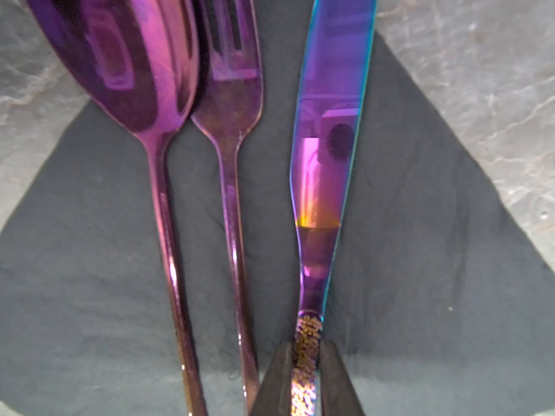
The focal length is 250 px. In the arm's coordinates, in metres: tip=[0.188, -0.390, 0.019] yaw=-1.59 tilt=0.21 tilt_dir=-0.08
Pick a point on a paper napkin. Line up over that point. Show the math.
Paper napkin: at (439, 267)
Where the gripper would land: (298, 359)
Offset right in the picture ≈ 0.051 m
Offset up in the picture ≈ 0.034 m
Picture right, in the arm's axes = (cos(yaw), sin(yaw)) = (cos(-1.59), sin(-1.59)) = (-0.019, -1.000)
Picture up, in the arm's axes = (-sin(yaw), cos(yaw)) = (1.000, -0.019)
Move = offset right · picture right + offset up · picture up = 0.051 · (-0.019, -1.000) + 0.034 · (1.000, -0.019) = (0.033, -0.052) m
Target = tip + move = (0.188, -0.390) + (0.033, -0.052) = (0.221, -0.442) m
Length of the move = √(0.033² + (-0.052)²) = 0.062 m
Lined up before the move (within 0.02 m)? 0.062 ≥ 0.02, so no
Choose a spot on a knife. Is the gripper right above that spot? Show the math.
Knife: at (328, 152)
Where the gripper would land: (298, 359)
Offset right in the picture ≈ 0.010 m
Offset up in the picture ≈ 0.071 m
Picture right, in the arm's axes = (cos(yaw), sin(yaw)) = (cos(-1.59), sin(-1.59)) = (-0.019, -1.000)
Picture up, in the arm's axes = (-sin(yaw), cos(yaw)) = (1.000, -0.019)
Move = offset right · picture right + offset up · picture up = 0.010 · (-0.019, -1.000) + 0.071 · (1.000, -0.019) = (0.071, -0.011) m
Target = tip + move = (0.188, -0.390) + (0.071, -0.011) = (0.259, -0.401) m
Length of the move = √(0.071² + (-0.011)²) = 0.072 m
Lined up (within 0.02 m)? 0.072 ≥ 0.02, so no
